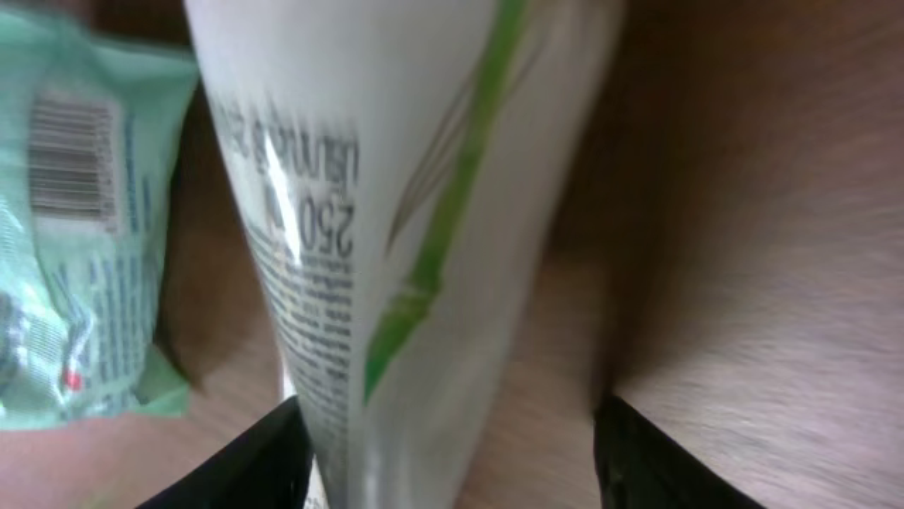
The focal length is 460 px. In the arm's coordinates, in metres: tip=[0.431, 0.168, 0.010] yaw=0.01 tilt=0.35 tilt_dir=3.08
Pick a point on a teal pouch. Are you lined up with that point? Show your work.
Teal pouch: pixel (95, 92)
Where the gripper would land: (462, 391)
Offset right in the image ≈ -0.071 m
Offset up in the image ≈ 0.063 m
Image right, in the arm's axes = (cos(yaw), sin(yaw)) = (cos(0.01), sin(0.01)) = (1.000, 0.010)
Image up, in the arm's axes = (-sin(yaw), cos(yaw)) = (-0.010, 1.000)
Move = offset right × image right + offset up × image up = -0.071 × (1.000, 0.010) + 0.063 × (-0.010, 1.000) = (-0.072, 0.062) m
New position = tip + move = (0.431, 0.168) + (-0.072, 0.062) = (0.359, 0.230) m
Distance to move = √((-0.072)² + 0.062²) = 0.095 m
Lined up (within 0.02 m)? 0.095 ≥ 0.02, so no
